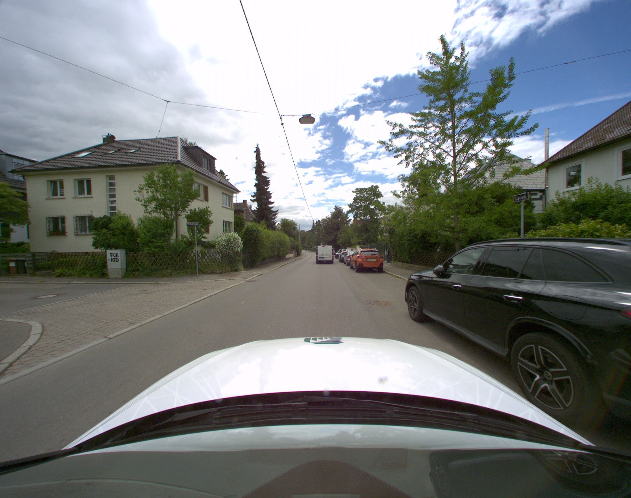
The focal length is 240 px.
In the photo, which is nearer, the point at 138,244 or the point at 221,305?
the point at 221,305

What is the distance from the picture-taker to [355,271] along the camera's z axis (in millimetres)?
15905

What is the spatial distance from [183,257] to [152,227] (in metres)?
2.15

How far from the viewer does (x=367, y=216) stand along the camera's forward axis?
41817 mm

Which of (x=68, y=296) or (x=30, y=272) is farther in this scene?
(x=30, y=272)

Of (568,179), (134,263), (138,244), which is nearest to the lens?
(134,263)

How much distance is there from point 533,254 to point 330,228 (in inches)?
2805

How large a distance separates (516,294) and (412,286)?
8.70 ft

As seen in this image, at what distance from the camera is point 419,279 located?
4.74 meters

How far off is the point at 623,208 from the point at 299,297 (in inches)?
365

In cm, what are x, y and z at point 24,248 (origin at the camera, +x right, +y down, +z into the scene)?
(-2086, 8, 1666)

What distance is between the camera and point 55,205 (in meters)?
17.5

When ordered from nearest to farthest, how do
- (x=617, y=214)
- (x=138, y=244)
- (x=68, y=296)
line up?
(x=617, y=214) < (x=68, y=296) < (x=138, y=244)

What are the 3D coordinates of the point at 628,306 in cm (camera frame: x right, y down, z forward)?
(219, 42, 168)

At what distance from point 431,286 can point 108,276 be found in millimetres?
15369

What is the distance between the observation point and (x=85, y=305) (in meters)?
7.22

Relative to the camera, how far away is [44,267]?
13729 millimetres

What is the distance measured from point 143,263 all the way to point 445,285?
14.6 meters

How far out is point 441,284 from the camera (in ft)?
12.8

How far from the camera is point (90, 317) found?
584 cm

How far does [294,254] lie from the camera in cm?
5030

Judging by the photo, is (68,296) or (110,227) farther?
(110,227)

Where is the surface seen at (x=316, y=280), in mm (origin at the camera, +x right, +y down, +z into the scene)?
(-150, 1597, 11435)
